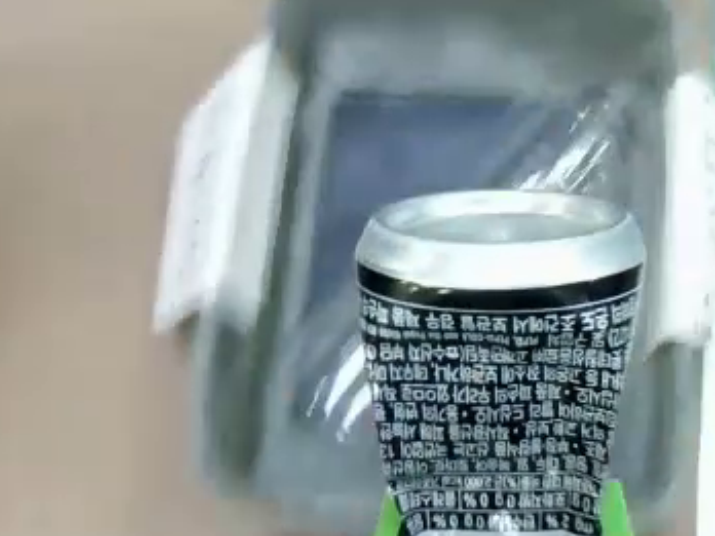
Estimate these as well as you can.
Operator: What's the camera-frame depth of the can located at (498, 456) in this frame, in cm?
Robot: 11.3 cm.
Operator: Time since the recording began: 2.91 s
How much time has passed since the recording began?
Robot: 2.91 s
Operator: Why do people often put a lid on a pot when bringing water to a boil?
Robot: A lid traps heat and steam, so the water boils sooner.
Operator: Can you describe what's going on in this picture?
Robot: A metal drink can is held upside down, with its silver end facing up and its printed text inverted. Green gripper tips show at the bottom edge, and behind the can is a blurry, see-through container with white flaps on its sides. The container rests on a plain brownish surface.
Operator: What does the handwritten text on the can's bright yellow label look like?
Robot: The label is black, with printed white text.
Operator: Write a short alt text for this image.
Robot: Upside-down drink can above a clear plastic container
